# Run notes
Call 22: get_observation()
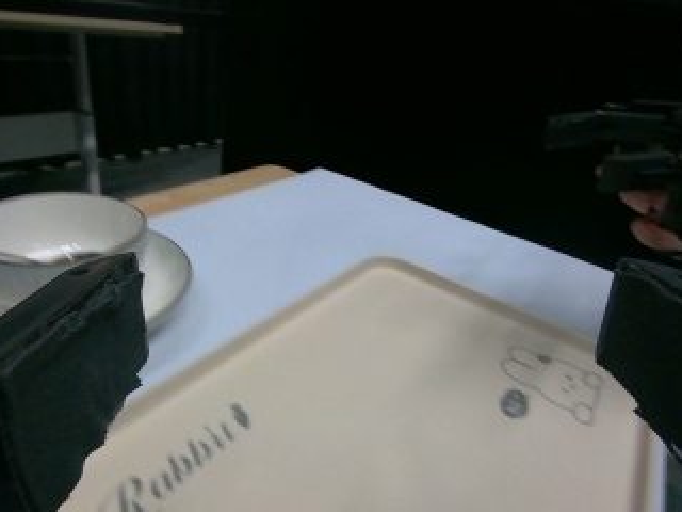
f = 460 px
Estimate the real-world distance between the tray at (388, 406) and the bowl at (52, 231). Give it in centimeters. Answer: 28.5cm
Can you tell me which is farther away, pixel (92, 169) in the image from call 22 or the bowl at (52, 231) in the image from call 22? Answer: pixel (92, 169) in the image from call 22
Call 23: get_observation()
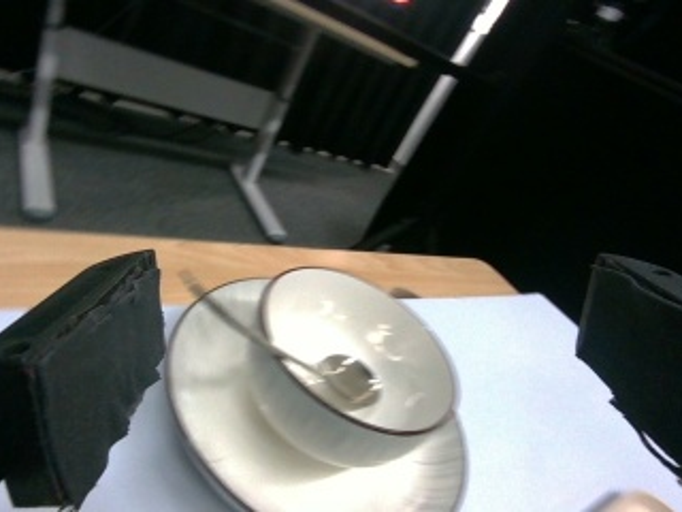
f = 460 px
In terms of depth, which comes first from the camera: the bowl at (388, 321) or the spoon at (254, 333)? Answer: the spoon
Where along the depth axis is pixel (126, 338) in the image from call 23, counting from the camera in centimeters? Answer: 7.7cm
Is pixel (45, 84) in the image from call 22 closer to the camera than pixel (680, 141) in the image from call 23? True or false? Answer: false
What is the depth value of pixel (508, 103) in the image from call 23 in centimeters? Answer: 137.8cm
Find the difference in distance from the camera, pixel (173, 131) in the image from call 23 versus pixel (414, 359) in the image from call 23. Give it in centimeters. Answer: 174.1cm
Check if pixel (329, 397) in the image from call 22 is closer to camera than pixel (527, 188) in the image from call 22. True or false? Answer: true
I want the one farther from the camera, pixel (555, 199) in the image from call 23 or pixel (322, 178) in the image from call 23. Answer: pixel (322, 178) in the image from call 23
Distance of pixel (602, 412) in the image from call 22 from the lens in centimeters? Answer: 34.1cm
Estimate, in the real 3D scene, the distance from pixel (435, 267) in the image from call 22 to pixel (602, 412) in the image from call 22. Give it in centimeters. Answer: 21.5cm
